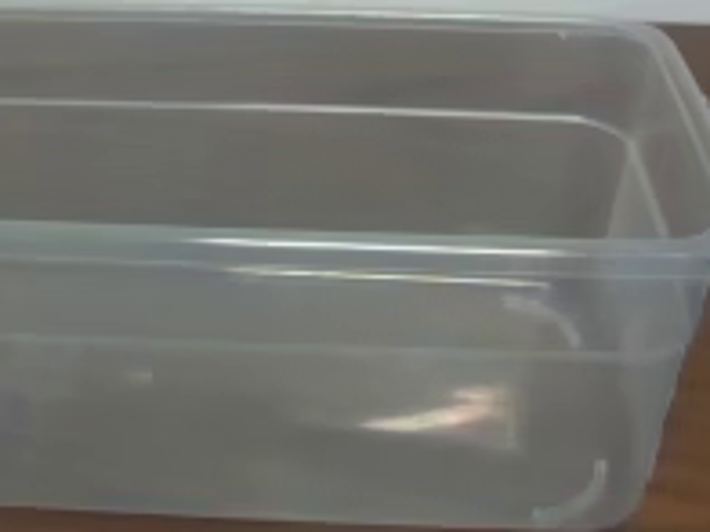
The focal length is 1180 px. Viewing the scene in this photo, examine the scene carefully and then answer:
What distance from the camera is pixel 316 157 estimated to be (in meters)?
0.373

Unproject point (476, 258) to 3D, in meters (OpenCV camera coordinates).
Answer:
(0.026, -0.002, 0.260)

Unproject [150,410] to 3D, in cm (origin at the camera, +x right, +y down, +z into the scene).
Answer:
(-5.1, 3.6, 29.2)

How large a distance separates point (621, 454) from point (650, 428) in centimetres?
1.0

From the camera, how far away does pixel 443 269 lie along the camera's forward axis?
26.2cm

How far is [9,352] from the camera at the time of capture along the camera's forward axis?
0.280 m

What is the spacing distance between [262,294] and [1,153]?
14.9 cm

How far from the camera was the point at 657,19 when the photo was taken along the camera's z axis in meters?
0.585

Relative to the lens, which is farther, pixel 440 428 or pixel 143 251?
pixel 440 428

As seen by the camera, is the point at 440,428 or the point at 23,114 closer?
the point at 440,428

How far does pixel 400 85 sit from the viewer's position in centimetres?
36.0

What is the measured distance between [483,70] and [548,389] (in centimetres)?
11.3

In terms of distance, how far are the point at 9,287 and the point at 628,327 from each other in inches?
5.58

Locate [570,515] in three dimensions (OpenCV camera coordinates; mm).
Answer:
(56, 65, 316)

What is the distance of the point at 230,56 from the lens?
35.6 cm

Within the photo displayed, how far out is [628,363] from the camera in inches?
11.08

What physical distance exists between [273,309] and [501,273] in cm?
5.2

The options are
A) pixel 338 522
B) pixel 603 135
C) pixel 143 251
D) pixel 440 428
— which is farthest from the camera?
pixel 603 135

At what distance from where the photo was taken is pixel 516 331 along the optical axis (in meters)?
0.274

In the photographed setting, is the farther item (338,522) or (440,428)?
(338,522)

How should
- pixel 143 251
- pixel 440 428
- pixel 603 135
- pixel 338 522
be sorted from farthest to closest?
pixel 603 135
pixel 338 522
pixel 440 428
pixel 143 251

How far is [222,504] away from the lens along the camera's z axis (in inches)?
12.38

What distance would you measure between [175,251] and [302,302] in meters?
0.032
